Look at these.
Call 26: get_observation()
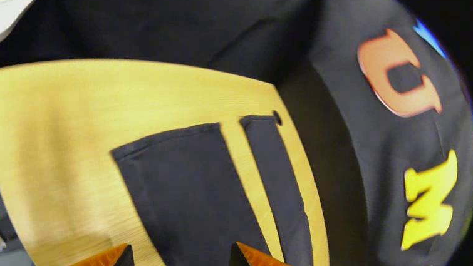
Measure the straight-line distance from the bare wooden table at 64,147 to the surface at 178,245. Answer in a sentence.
The straight-line distance between the bare wooden table at 64,147 and the surface at 178,245 is 18.0 cm.
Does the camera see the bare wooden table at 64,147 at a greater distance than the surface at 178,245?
No.
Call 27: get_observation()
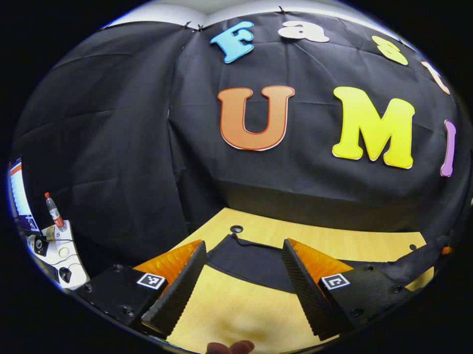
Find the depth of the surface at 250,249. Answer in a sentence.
As far as I can tell, the surface at 250,249 is 49.6 cm from the camera.
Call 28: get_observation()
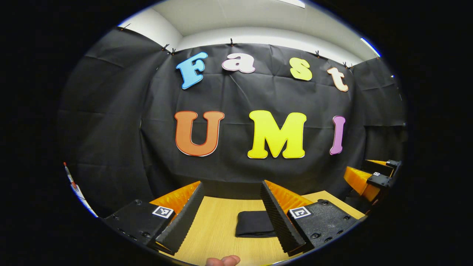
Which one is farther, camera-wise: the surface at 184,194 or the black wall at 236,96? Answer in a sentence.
Of the surface at 184,194 and the black wall at 236,96, the camera is farther from the black wall at 236,96.
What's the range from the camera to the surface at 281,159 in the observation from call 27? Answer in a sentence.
As far as I can tell, the surface at 281,159 in the observation from call 27 is 55.0 cm from the camera.
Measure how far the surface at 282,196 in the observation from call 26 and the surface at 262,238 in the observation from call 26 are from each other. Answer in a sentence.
The distance separating the surface at 282,196 in the observation from call 26 and the surface at 262,238 in the observation from call 26 is roughly 11.7 cm.
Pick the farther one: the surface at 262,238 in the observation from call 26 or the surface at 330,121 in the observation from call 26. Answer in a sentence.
Of the pair the surface at 262,238 in the observation from call 26 and the surface at 330,121 in the observation from call 26, the one farther out is the surface at 330,121 in the observation from call 26.
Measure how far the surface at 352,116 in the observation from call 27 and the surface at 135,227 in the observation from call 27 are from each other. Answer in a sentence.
The surface at 352,116 in the observation from call 27 and the surface at 135,227 in the observation from call 27 sit about 109.9 cm from each other.
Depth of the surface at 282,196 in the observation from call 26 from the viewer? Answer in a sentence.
The camera's distance to the surface at 282,196 in the observation from call 26 comes out to 39.6 cm.
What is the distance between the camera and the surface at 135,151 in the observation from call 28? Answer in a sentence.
The surface at 135,151 in the observation from call 28 sits 57.6 cm from the camera.
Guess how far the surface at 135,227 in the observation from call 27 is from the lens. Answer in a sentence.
The distance from the camera to the surface at 135,227 in the observation from call 27 is 67.7 cm.
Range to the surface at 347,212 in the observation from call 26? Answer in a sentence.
The surface at 347,212 in the observation from call 26 appears at a camera distance of 56.4 cm.
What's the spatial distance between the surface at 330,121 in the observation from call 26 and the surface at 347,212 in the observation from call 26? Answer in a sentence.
A string stretched from the surface at 330,121 in the observation from call 26 to the surface at 347,212 in the observation from call 26 would measure 34.6 cm.
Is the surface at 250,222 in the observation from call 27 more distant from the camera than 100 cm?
No.
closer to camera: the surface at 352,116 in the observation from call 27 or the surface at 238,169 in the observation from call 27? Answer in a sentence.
Depth-wise, of the surface at 352,116 in the observation from call 27 and the surface at 238,169 in the observation from call 27, the nearer is the surface at 352,116 in the observation from call 27.
